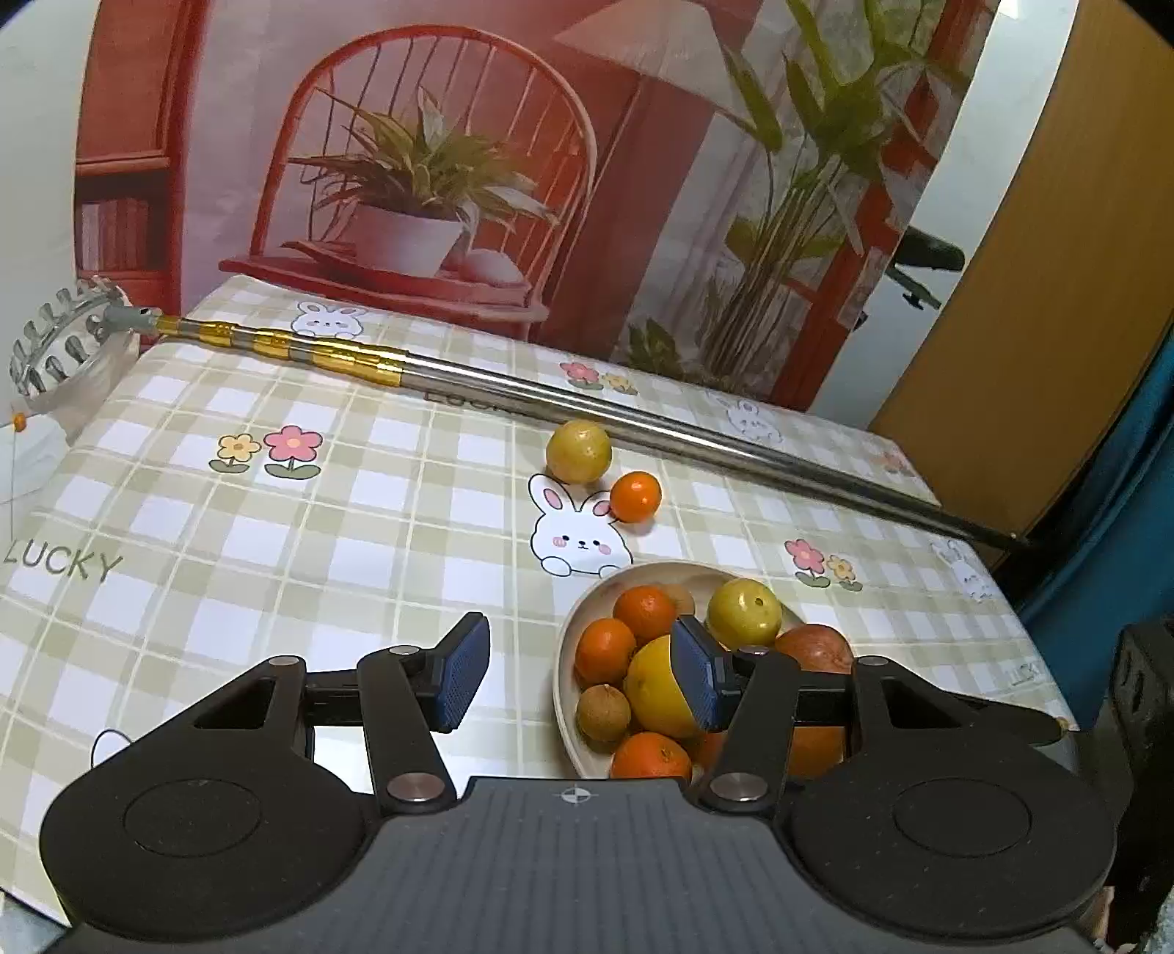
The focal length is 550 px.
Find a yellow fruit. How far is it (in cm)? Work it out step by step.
Pixel: (577, 448)
Edges: (546, 452), (611, 452)
Apparent size = 611 - 546 = 65 px
True size: about 4.6 cm
Distance from the camera = focal length * true size / apparent size = 550 * 4.6 / 65 = 38.9 cm
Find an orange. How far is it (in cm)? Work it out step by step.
Pixel: (605, 647)
Edges: (591, 685), (617, 619)
Apparent size = sqrt((617 - 591)^2 + (685 - 619)^2) = 71 px
True size: about 3.6 cm
Distance from the camera = focal length * true size / apparent size = 550 * 3.6 / 71 = 27.9 cm
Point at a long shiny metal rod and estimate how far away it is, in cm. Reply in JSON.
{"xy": [373, 362], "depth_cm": 40.5}
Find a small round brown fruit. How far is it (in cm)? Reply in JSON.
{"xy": [601, 713], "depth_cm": 24.1}
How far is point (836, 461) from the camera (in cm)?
59.8
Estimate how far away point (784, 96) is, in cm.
54.1
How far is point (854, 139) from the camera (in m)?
0.584
